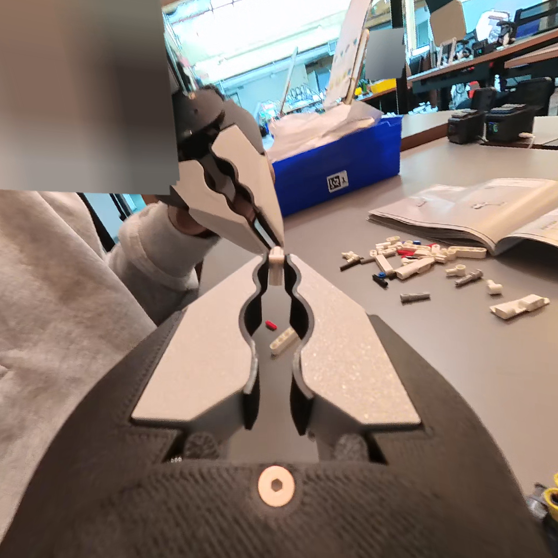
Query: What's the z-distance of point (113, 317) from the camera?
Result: The estimated depth of point (113, 317) from the camera is 25.0 centimetres.
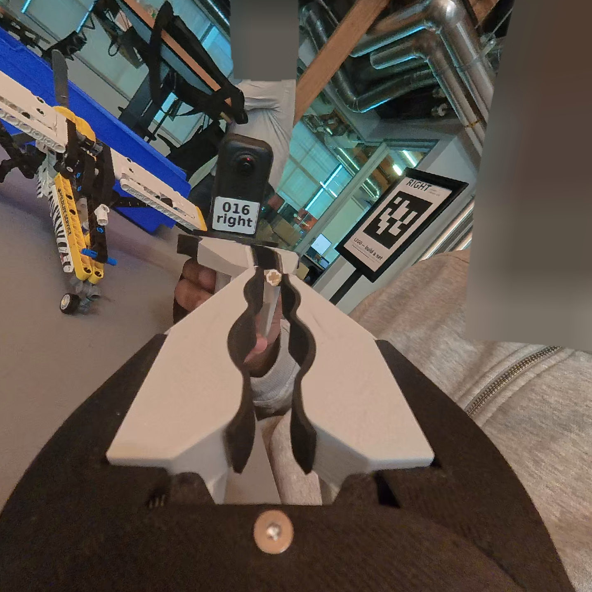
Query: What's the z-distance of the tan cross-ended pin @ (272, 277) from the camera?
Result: The estimated depth of the tan cross-ended pin @ (272, 277) from the camera is 14.1 centimetres.
